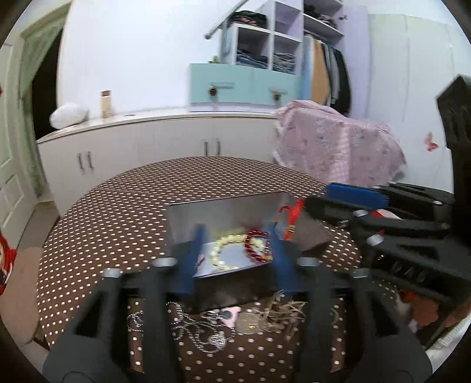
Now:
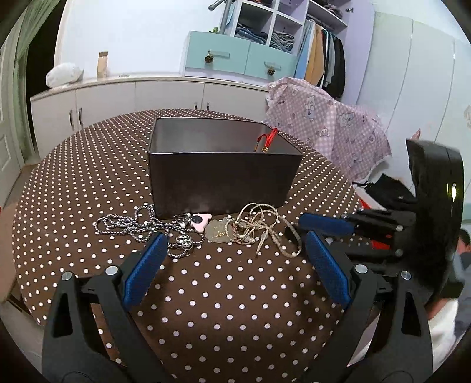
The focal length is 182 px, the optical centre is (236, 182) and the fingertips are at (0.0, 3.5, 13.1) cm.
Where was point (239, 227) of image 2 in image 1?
[268, 317]
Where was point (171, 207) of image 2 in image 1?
[199, 304]
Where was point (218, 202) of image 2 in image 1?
[244, 291]
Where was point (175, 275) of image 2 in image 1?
[212, 367]
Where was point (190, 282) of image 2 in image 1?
[226, 371]
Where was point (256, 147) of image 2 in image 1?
[278, 217]
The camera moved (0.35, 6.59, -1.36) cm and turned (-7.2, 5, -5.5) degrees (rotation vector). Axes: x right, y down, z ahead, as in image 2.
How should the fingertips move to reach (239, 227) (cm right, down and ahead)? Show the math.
Same point in image 1: (268, 317)
Lens distortion: too large to triangulate
Depth ≈ 16.5 cm
Right of the camera = (x - centre x) · depth / focal length = (239 - 236) · 16.5 / 182 = 0.3 cm
Down from the camera = (y - centre y) · depth / focal length = (227 - 182) · 16.5 / 182 = 4.1 cm
From the fingertips = (right, down, depth) - fingertips = (0.3, 4.1, 16.5) - (0.0, 3.5, 13.1) = (0.3, 0.6, 3.4) cm
Between the fingers? no
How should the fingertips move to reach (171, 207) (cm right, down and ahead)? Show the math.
Same point in image 1: (199, 304)
Lens distortion: too large to triangulate
Depth ≈ 15.0 cm
Right of the camera ≈ -5.6 cm
Down from the camera ≈ 2.2 cm
From the fingertips = (right, down, depth) - fingertips = (-5.6, 2.2, 15.0) - (0.0, 3.5, 13.1) = (-5.6, -1.3, 1.9) cm
Between the fingers? no
